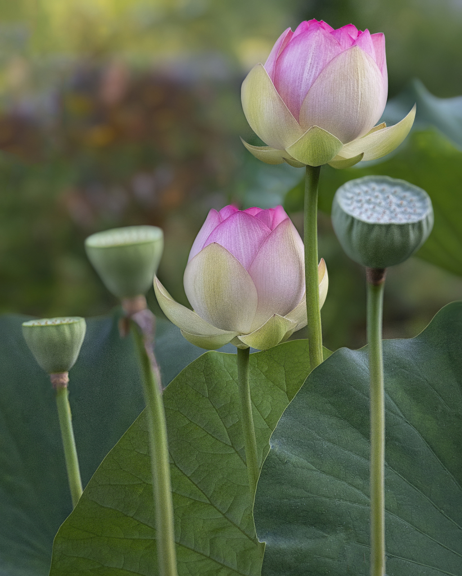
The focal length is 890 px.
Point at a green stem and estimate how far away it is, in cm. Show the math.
Location: (312, 264)
Endpoints: (310, 166), (315, 366)
Size in pixels = sqrt((315 - 310)^2 + (366 - 166)^2) = 200 px
Actual size ≈ 18.6 cm
Depth = focal length * actual size / size in pixels = 890 * 18.6 / 200 = 82.8 cm
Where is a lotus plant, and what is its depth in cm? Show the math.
Location: (322, 120)
Endpoints: (313, 367), (324, 22)
Size in pixels = sqrt((324 - 313)^2 + (367 - 22)^2) = 345 px
Actual size ≈ 31.8 cm
Depth = focal length * actual size / size in pixels = 890 * 31.8 / 345 = 82.0 cm
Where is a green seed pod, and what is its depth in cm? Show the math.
Location: (381, 219)
Endpoints: (332, 218), (432, 222)
Size in pixels = sqrt((432 - 332)^2 + (222 - 218)^2) = 100 px
Actual size ≈ 8.0 cm
Depth = focal length * actual size / size in pixels = 890 * 8.0 / 100 = 71.2 cm
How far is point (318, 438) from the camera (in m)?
0.907
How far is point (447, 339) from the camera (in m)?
0.979
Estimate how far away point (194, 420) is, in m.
0.953
